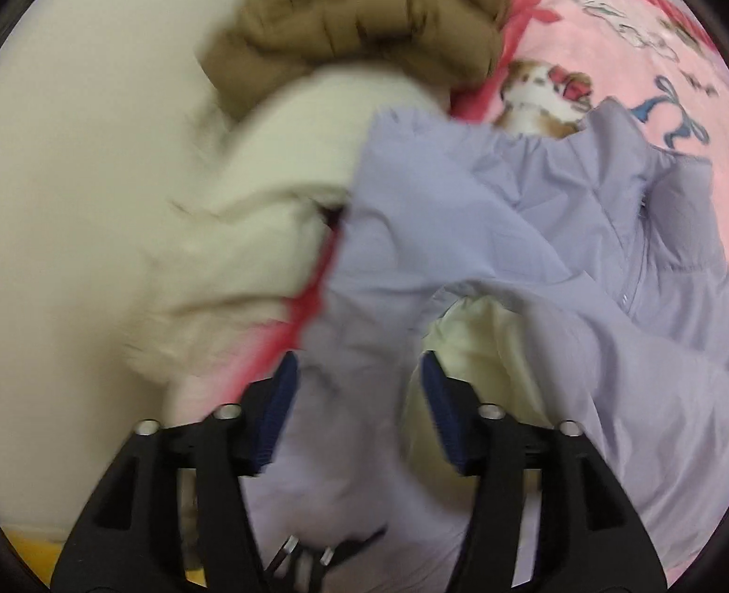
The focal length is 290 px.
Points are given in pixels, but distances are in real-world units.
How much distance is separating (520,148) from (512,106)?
0.114 meters

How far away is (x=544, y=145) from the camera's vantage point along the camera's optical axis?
0.191 metres

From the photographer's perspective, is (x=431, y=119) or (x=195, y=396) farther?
(x=195, y=396)

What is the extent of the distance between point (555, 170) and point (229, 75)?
1.197 ft

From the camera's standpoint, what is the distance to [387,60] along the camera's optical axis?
0.230 metres

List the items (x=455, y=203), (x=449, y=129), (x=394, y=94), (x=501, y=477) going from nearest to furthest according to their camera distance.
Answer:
(x=501, y=477) → (x=455, y=203) → (x=449, y=129) → (x=394, y=94)

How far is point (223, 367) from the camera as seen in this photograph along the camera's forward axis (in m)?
0.340

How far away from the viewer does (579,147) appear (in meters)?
0.172

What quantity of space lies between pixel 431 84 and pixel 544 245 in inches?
7.98

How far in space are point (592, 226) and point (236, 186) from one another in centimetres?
28.8

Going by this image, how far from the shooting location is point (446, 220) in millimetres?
172

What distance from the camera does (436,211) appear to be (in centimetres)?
17.2

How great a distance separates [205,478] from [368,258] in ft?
0.519

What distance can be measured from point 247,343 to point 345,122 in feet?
0.873

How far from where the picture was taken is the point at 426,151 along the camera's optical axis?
0.177 m

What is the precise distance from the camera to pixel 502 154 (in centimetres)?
20.2

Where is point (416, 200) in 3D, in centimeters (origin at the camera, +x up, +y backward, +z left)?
(6.1, -17.5, -3.3)

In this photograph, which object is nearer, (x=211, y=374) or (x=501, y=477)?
(x=501, y=477)

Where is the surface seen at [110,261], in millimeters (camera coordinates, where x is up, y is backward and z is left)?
(58, -355, 440)

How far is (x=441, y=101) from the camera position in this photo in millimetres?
257

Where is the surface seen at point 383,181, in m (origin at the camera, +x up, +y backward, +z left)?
(0.076, -0.181, -0.013)

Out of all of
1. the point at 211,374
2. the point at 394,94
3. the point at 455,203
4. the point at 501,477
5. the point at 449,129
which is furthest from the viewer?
the point at 211,374

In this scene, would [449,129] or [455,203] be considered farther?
[449,129]
